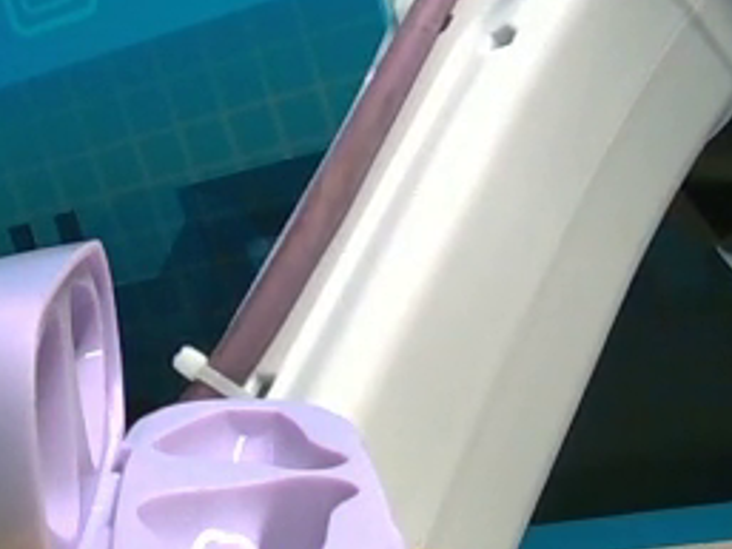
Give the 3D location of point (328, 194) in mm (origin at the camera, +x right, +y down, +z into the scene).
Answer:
(-7, -14, 199)

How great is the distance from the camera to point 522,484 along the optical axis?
19.5 centimetres

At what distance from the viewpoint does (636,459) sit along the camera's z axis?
793mm

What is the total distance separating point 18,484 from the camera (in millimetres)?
64

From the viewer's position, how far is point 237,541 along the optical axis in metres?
0.071

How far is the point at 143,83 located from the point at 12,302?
0.750 metres

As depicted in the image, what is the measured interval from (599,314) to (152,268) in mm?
663

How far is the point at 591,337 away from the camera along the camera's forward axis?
20.6cm

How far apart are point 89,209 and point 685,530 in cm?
47.8

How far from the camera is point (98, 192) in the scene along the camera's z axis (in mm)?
828

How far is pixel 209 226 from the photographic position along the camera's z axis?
81.5cm

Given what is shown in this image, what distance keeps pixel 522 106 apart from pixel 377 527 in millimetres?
134

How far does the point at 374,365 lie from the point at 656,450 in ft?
2.131

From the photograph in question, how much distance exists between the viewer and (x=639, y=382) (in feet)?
2.543

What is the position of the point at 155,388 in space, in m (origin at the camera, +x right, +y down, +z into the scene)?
(-0.167, 0.089, 0.867)

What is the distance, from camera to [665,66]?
0.214m

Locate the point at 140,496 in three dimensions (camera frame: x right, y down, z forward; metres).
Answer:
(-0.015, 0.015, 0.072)
